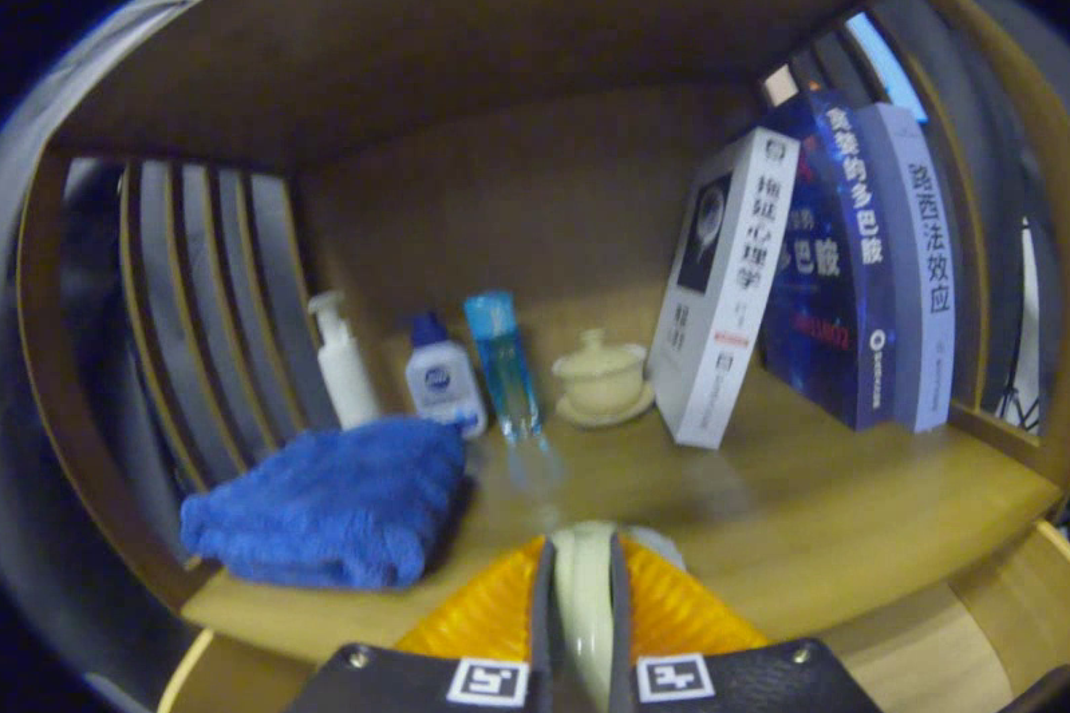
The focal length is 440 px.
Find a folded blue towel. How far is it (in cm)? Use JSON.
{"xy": [327, 506], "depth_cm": 18.6}
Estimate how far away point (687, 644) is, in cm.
7.4
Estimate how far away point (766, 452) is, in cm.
27.9
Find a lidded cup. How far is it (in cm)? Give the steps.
Position in the image: (601, 379)
Edges: (555, 385), (644, 371)
Apparent size = √((644 - 555)² + (385 - 371)²) = 90 px
Actual size ≈ 7.4 cm
Depth = focal length · actual size / apparent size = 440 · 7.4 / 90 = 36.2 cm
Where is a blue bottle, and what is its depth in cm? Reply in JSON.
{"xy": [504, 365], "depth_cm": 36.8}
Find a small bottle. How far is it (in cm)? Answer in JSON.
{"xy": [442, 383], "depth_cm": 38.8}
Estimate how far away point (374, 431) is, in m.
0.283
